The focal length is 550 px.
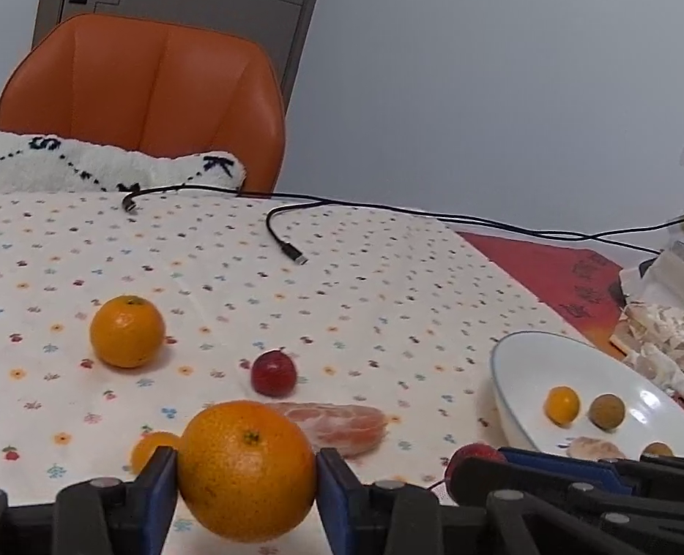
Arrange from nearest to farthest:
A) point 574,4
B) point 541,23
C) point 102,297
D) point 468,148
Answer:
point 102,297 < point 574,4 < point 541,23 < point 468,148

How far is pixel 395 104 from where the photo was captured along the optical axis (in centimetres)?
145.2

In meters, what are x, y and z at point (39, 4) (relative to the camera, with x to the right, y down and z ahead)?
(-0.817, -0.817, 1.244)

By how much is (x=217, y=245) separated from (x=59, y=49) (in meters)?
0.60

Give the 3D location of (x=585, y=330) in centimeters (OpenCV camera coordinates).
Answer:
(27.0, 5.2, 55.6)

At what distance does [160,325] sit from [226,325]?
0.07 meters

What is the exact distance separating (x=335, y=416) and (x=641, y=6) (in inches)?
42.11

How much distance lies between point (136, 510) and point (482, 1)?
4.518 feet

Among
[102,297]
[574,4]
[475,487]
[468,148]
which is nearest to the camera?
[475,487]

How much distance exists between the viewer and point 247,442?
13.4 centimetres

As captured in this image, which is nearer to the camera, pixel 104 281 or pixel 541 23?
pixel 104 281

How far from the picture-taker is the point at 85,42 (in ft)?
2.59

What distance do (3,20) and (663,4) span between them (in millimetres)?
1633

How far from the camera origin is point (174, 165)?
80.7cm

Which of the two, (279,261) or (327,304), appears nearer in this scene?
(327,304)

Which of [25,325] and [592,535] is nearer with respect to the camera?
[592,535]

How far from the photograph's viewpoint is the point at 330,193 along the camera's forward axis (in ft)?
5.52

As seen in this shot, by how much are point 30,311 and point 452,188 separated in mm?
1141

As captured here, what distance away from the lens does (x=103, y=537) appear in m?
0.07

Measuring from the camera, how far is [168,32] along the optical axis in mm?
870

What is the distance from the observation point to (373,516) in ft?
0.34

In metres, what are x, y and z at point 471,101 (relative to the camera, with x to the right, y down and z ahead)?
(0.320, -0.425, 1.245)

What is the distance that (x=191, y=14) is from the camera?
1.53 m
